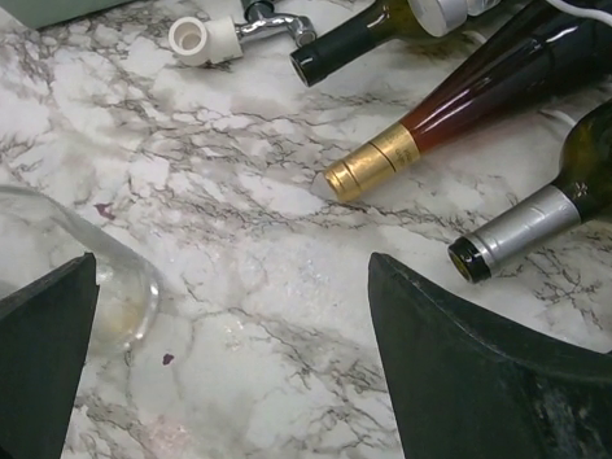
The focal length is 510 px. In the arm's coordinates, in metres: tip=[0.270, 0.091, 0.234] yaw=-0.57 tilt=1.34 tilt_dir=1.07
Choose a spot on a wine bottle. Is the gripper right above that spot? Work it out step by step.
Wine bottle: at (547, 53)
Where the gripper would land: (341, 369)
Gap right in the picture ≈ 0.155 m
Gap up in the picture ≈ 0.171 m
Picture right, in the arm's axes = (cos(yaw), sin(yaw)) = (cos(-0.57), sin(-0.57)) = (0.842, -0.540)
Picture up, in the arm's axes = (-sin(yaw), cos(yaw)) = (0.540, 0.842)
Move = gap right * picture right + gap up * picture up = 0.155 * (0.842, -0.540) + 0.171 * (0.540, 0.842) = (0.223, 0.060) m
Goal = tip + move = (0.270, 0.091) + (0.223, 0.060) = (0.493, 0.151) m
Distance to move = sqrt(0.223^2 + 0.060^2) = 0.231 m
Lined up (within 0.02 m)? 0.231 >= 0.02, so no
